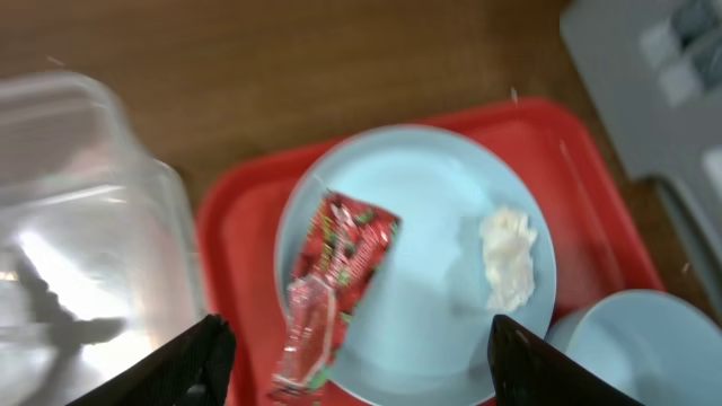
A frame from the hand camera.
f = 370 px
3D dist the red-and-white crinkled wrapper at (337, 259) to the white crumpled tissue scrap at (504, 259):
120 mm
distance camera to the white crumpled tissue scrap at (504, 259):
258 mm
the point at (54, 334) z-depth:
220 mm
